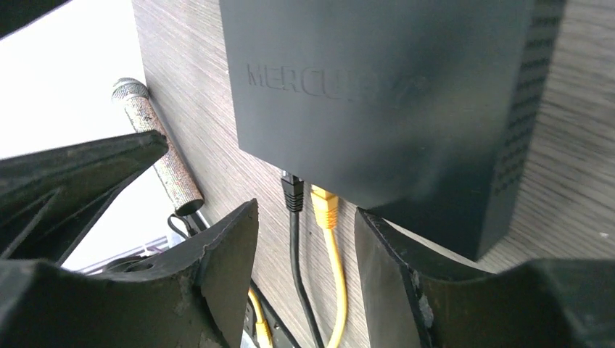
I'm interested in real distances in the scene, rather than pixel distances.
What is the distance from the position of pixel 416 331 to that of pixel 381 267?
2.9 cm

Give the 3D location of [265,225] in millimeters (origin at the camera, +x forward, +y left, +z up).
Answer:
(278, 39, -45)

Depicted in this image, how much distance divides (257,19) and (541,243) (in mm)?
149

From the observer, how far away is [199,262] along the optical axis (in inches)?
3.10

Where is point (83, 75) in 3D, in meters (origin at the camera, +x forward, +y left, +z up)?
(0.477, 0.348, 0.154)

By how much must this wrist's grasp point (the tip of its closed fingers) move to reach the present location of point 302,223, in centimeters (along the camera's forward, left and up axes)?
(7.6, 0.2, -1.8)

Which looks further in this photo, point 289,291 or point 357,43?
point 289,291

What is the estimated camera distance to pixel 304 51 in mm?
128

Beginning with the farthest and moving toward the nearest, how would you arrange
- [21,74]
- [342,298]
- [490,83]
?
[21,74], [342,298], [490,83]

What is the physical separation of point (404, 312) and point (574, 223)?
6.8 centimetres

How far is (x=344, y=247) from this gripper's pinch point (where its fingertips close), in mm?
58

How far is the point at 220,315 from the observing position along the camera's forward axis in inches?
3.54

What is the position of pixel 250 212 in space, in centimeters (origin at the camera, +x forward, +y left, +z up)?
(13.4, 2.5, -1.6)

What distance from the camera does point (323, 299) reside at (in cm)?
23.4

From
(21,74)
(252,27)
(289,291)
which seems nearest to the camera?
(252,27)

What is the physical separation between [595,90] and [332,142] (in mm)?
84

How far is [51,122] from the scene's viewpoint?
48.5 cm

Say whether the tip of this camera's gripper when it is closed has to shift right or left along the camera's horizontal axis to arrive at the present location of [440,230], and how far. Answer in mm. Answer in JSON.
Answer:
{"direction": "right", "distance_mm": 46}

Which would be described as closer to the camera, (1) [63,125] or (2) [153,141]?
(2) [153,141]

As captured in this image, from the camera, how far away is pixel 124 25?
0.477 m

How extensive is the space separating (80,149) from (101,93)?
0.495 metres

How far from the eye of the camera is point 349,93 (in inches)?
4.57

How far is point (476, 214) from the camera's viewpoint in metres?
0.093

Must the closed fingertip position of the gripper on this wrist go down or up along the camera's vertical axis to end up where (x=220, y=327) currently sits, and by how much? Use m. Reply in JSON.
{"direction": "down", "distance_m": 0.027}

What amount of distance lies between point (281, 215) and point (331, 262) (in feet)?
0.220

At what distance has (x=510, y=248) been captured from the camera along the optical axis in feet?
0.370

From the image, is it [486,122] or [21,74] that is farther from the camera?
[21,74]
